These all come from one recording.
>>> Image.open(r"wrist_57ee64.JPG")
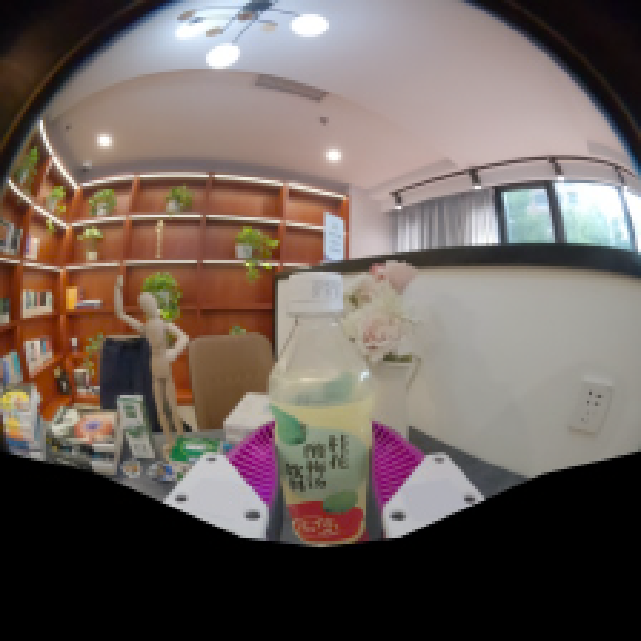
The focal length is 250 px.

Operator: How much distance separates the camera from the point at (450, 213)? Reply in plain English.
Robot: The camera sees the point at (450, 213) at a depth of 2.1m.
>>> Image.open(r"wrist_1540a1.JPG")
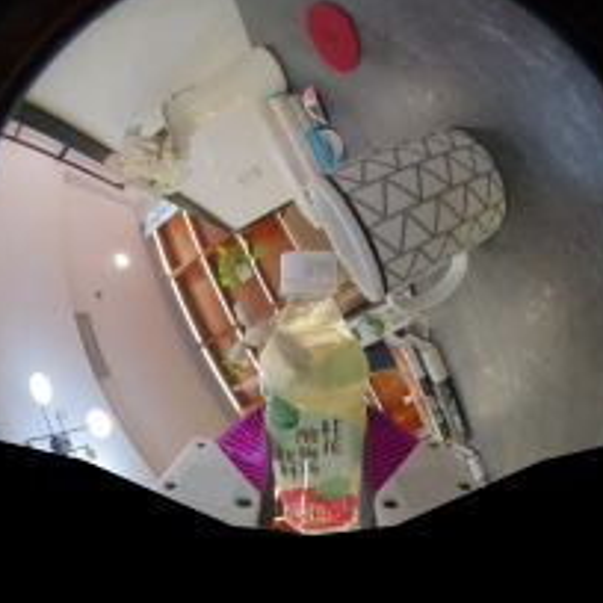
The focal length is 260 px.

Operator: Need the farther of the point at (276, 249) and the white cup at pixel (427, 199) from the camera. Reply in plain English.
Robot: Given the point at (276, 249) and the white cup at pixel (427, 199), the farther one from the lens is the point at (276, 249).
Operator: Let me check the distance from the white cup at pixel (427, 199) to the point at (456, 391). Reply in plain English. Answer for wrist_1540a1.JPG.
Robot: Measured in 3D, the distance from the white cup at pixel (427, 199) to the point at (456, 391) is 0.4m.
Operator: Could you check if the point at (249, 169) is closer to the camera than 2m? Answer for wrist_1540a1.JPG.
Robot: yes
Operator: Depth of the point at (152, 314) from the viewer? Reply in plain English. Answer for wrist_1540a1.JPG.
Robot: The z-distance from the camera to the point at (152, 314) is 2.2m.
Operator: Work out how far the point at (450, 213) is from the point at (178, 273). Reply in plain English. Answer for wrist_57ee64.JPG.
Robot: distance from the point at (450, 213) to the point at (178, 273) is roughly 2.8m
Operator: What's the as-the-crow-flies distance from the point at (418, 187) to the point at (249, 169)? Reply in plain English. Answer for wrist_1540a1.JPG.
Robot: The estimated distance from the point at (249, 169) to the point at (418, 187) is 0.9m.
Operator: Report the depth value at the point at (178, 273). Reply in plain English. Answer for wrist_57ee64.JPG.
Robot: Along the camera's viewing axis, the point at (178, 273) is 2.1m out.
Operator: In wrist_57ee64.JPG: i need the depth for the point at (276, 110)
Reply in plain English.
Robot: Measured from the camera, the point at (276, 110) is 1.3m away.
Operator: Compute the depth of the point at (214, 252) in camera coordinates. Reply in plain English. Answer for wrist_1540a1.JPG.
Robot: The camera sees the point at (214, 252) at a depth of 2.5m.
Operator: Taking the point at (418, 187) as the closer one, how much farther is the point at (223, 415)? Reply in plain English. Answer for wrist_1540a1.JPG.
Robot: The depth of the point at (223, 415) exceeds that of the point at (418, 187) by 2.4m.
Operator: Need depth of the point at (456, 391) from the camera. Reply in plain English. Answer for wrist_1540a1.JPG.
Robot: The point at (456, 391) appears at a camera distance of 0.3m.
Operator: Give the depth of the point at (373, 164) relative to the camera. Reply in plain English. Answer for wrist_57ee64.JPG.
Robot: The camera sees the point at (373, 164) at a depth of 2.1m.
